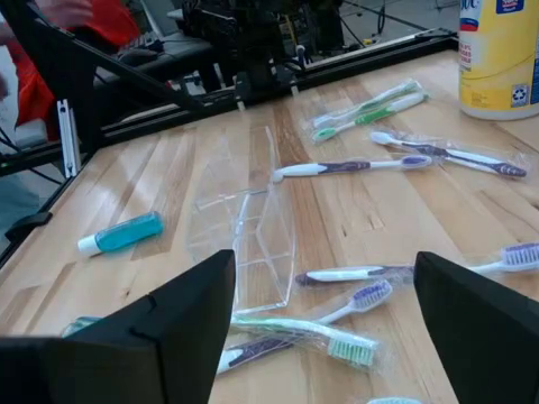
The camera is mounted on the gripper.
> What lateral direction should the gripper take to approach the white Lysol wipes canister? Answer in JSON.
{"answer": "right"}
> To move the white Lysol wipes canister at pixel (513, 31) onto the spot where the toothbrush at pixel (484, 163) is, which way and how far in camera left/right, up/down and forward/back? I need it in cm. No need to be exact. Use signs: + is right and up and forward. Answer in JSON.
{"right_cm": -4, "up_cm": -14, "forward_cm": -1}
